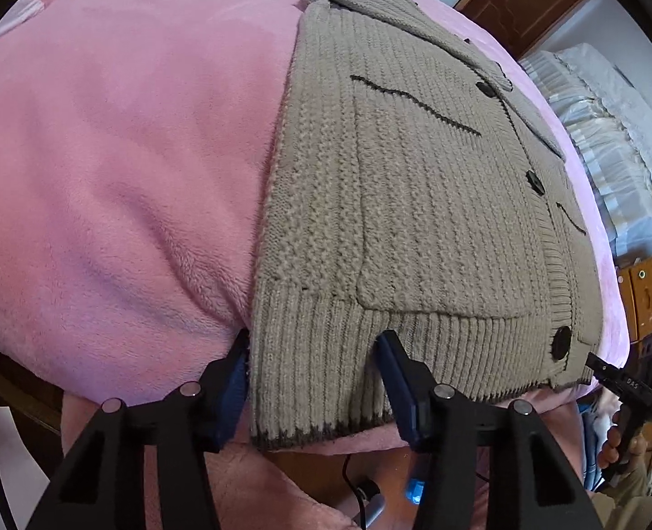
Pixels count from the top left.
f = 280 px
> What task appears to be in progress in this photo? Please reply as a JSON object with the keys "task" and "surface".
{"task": "handling or folding a garment", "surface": "pink blanket"}
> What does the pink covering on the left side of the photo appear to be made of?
It appears to be made of a soft, plush fleece fabric.
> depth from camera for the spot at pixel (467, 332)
0.130 metres
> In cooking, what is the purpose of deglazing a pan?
Loosening browned bits for a sauce
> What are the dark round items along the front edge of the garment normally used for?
Fastening the garment closed
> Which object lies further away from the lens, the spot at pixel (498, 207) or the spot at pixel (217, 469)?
The spot at pixel (498, 207)
